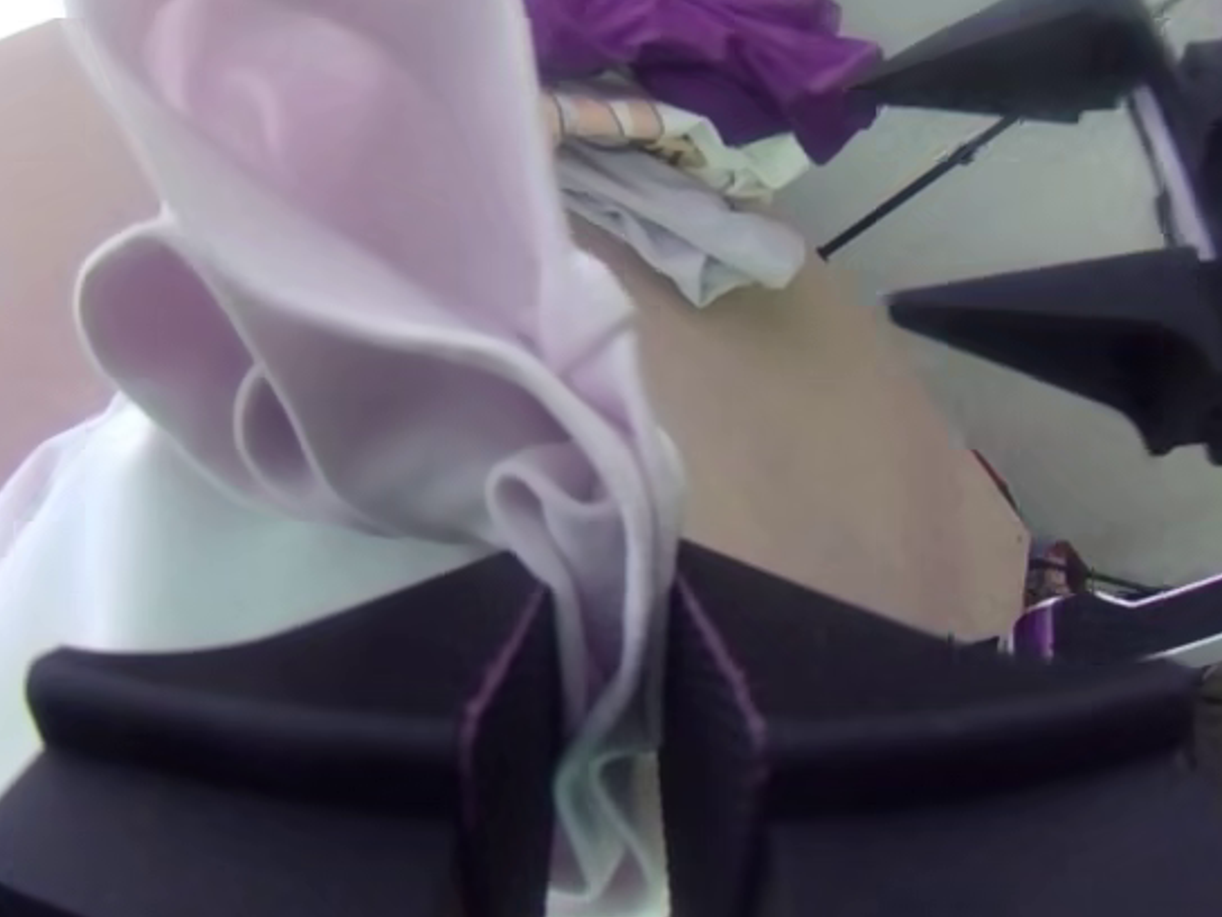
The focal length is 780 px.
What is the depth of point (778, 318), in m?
0.547
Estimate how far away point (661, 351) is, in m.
0.454
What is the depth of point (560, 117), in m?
0.398
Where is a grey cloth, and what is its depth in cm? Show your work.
Location: (715, 246)
Edges: (651, 264), (695, 178)
Size in pixels = sqrt((695 - 651)^2 + (264 - 178)^2) = 97 px
Actual size ≈ 5.9 cm
Depth = focal length * actual size / size in pixels = 780 * 5.9 / 97 = 47.4 cm
